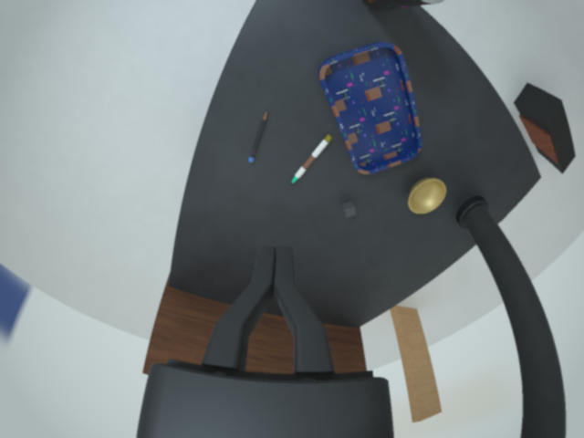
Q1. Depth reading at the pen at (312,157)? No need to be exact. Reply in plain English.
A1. Somewhere near 0.36 m.

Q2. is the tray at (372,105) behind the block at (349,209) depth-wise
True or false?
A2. False

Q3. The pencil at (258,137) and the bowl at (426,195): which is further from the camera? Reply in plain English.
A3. The bowl sits farther back.

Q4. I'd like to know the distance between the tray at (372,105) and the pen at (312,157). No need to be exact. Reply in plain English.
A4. Best guess: 0.12 m.

